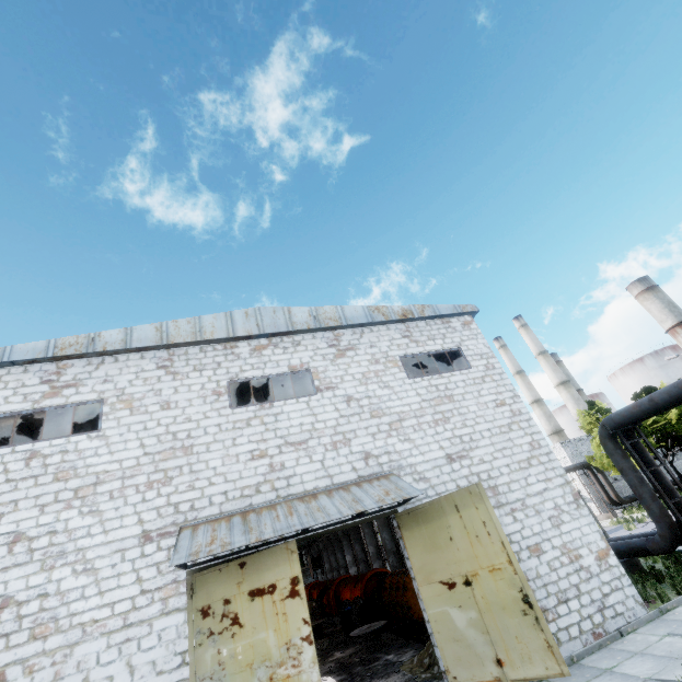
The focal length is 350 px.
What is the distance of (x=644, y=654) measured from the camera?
26.4 feet

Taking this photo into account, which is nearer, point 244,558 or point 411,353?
point 244,558

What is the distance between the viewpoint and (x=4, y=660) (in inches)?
282

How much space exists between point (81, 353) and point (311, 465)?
26.1ft

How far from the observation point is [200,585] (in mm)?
8376

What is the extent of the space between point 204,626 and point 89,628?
2429mm

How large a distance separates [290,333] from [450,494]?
7.49 metres

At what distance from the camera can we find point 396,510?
10344mm

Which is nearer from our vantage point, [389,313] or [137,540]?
[137,540]

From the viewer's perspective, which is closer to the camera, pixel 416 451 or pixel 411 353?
pixel 416 451

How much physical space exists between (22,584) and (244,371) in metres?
7.15

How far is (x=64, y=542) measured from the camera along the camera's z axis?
8426 millimetres

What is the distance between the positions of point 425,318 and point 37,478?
1362 cm

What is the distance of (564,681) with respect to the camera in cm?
800

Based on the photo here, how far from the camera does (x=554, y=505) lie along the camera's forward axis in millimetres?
11414

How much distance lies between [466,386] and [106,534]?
39.5 feet

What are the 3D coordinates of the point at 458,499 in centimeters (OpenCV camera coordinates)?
(311, 422, 932)

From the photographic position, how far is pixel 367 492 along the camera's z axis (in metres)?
9.69

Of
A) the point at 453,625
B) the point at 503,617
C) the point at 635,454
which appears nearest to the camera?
the point at 503,617

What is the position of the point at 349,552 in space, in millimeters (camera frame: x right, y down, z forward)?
(953, 22462, 37305)

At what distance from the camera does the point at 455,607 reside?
8671 millimetres

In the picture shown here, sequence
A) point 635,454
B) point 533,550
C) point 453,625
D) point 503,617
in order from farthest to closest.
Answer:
1. point 635,454
2. point 533,550
3. point 453,625
4. point 503,617

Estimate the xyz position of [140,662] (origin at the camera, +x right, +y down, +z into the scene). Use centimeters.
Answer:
(-429, 691, 754)
